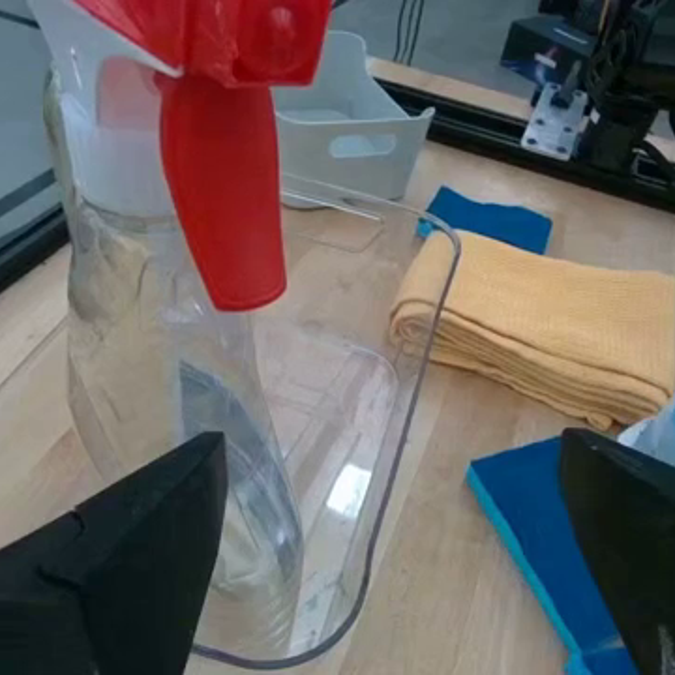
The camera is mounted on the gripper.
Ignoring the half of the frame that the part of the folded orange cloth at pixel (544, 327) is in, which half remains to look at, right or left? Left.
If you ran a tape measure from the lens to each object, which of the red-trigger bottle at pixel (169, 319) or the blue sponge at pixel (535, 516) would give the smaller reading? The red-trigger bottle.
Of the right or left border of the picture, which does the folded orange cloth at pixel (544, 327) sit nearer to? Right.
